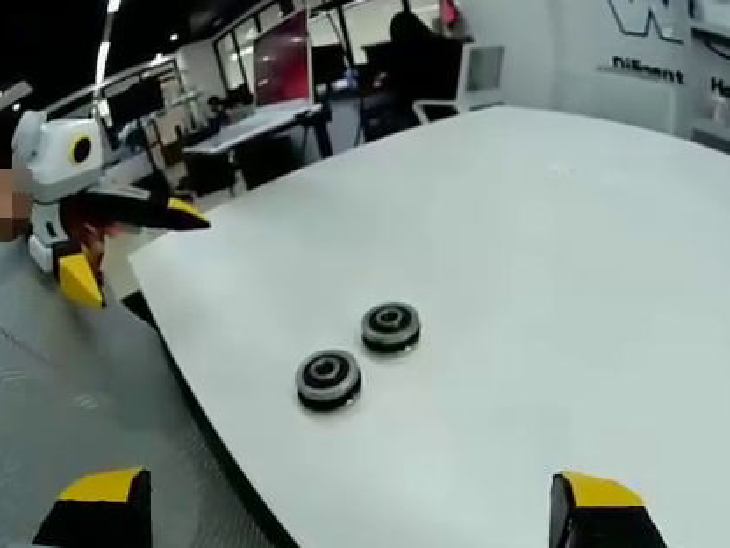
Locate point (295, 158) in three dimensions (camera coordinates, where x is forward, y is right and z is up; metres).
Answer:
(2.316, -0.447, 0.754)

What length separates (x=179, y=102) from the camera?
345.4 centimetres

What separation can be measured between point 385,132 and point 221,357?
2.02 meters

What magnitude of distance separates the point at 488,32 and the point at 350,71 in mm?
915

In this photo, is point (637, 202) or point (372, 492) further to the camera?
point (637, 202)

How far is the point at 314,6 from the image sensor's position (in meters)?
3.24

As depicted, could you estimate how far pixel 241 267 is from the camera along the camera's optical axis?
0.41 metres

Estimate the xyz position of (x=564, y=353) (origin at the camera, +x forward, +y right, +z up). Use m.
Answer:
(0.226, 0.138, -0.053)

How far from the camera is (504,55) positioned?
1.78m

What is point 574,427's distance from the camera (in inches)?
6.99

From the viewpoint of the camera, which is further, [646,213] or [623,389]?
[646,213]

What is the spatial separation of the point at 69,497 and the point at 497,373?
9.15 inches

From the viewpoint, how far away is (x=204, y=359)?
286mm

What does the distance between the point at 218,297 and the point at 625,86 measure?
4.497ft

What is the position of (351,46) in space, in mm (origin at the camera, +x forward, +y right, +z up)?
(3316, -115, 2352)

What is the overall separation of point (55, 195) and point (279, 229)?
29.5 centimetres

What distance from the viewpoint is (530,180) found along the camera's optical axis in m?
0.49

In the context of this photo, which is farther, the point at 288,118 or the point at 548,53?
the point at 548,53

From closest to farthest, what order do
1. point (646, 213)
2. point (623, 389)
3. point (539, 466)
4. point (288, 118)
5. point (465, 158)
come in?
point (539, 466) < point (623, 389) < point (646, 213) < point (465, 158) < point (288, 118)

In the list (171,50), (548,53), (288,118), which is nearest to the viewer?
(288,118)

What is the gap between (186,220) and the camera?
0.32 metres

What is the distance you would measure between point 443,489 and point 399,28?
2.31 meters

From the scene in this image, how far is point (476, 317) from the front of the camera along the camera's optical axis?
0.27m
